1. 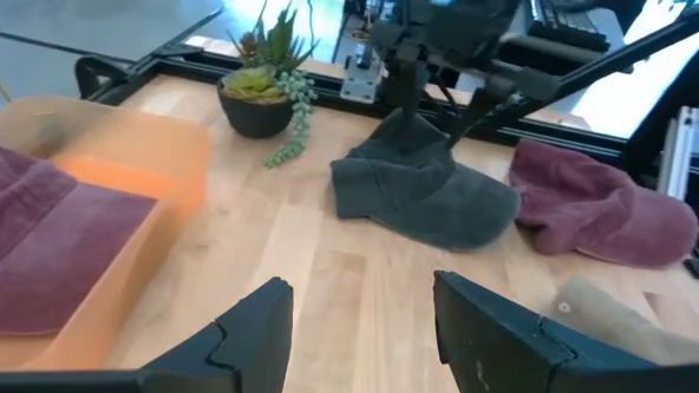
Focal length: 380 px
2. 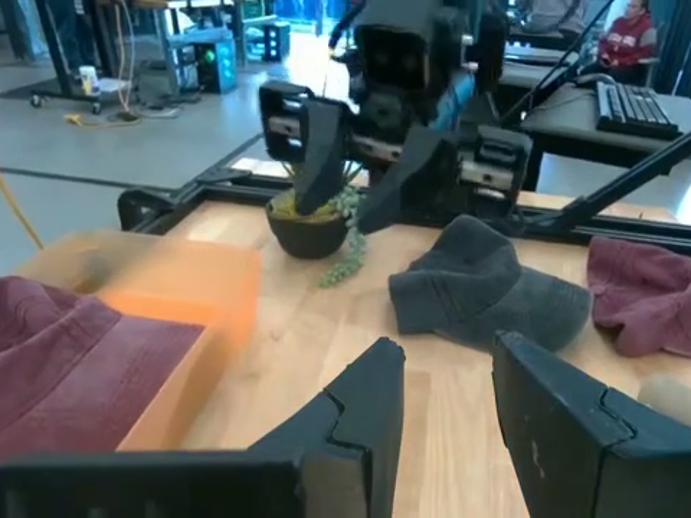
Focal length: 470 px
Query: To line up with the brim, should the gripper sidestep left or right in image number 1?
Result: Left
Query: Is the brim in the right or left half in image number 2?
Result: Right
